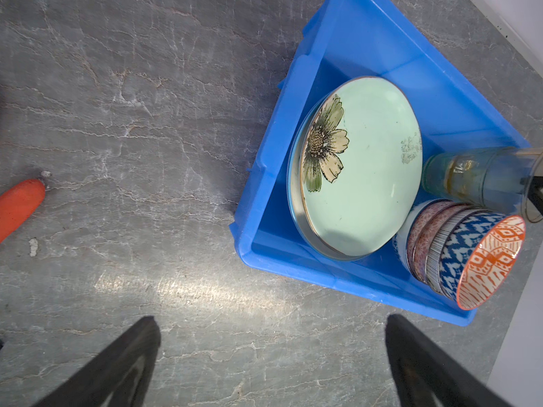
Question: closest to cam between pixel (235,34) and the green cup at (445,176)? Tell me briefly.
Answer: Pixel (235,34), it seems.

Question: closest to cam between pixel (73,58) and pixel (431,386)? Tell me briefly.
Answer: Pixel (431,386), it seems.

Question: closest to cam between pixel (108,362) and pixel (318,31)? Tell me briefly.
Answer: Pixel (108,362), it seems.

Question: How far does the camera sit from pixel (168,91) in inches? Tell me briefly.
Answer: Depth: 9.3 inches.

